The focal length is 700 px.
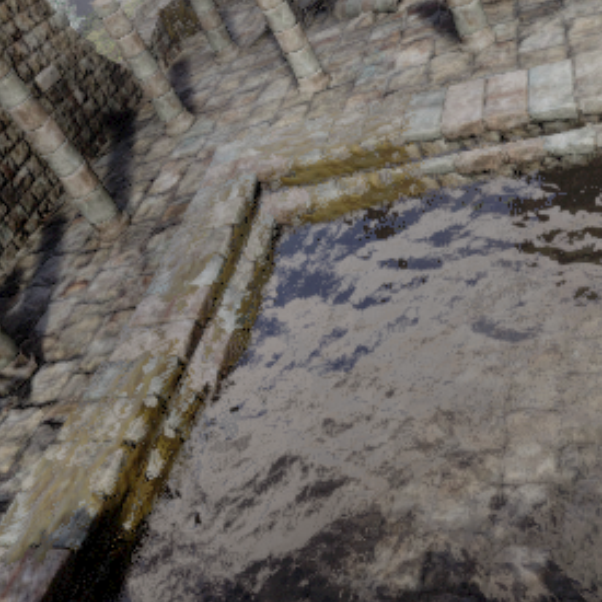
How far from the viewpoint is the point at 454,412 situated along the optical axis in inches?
302

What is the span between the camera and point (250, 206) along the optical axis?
1172 centimetres

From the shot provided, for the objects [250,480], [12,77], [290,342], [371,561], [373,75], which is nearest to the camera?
[371,561]

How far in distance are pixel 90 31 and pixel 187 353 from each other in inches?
1332

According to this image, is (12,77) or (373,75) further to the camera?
(373,75)

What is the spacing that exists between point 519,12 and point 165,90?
769 cm

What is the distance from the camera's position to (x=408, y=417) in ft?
26.0

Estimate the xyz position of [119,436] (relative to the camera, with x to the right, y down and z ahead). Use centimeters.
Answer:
(-217, 153, 892)

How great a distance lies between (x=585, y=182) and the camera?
9158 millimetres

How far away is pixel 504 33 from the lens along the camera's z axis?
12.4 m

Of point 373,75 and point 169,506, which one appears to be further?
point 373,75

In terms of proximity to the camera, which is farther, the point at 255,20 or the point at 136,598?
the point at 255,20

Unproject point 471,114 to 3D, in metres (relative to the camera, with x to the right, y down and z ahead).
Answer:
(2.61, -2.88, 10.30)

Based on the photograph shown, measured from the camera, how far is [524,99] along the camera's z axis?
10.0 metres

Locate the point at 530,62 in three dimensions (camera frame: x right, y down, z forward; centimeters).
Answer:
(393, -410, 1133)

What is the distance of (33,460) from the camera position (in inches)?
390

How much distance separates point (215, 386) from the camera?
9.85 m

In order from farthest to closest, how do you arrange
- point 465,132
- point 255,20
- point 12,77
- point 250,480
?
1. point 255,20
2. point 12,77
3. point 465,132
4. point 250,480

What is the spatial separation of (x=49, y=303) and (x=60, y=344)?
1.37m

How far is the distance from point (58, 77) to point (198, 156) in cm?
442

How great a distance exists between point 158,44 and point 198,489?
14744 mm

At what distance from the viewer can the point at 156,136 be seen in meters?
16.1

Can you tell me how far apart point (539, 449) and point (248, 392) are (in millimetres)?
3854
